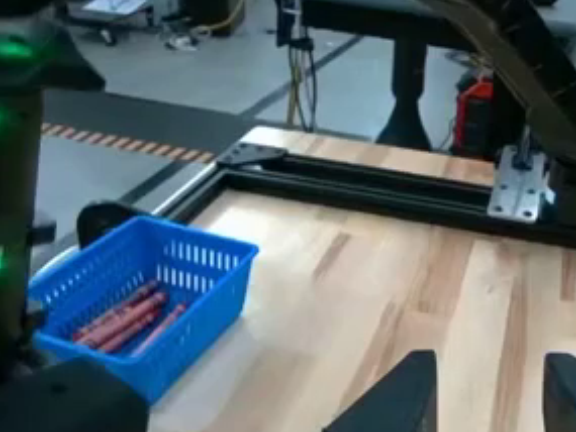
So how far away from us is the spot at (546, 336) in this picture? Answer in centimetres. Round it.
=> 50 centimetres
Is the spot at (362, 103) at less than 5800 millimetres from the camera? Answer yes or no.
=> yes
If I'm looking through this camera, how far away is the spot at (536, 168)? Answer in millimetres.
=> 708 millimetres
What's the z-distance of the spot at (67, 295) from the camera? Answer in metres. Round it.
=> 0.50 metres
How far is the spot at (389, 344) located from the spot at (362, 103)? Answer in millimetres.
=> 3022 millimetres
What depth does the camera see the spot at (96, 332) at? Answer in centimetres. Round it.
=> 50 centimetres
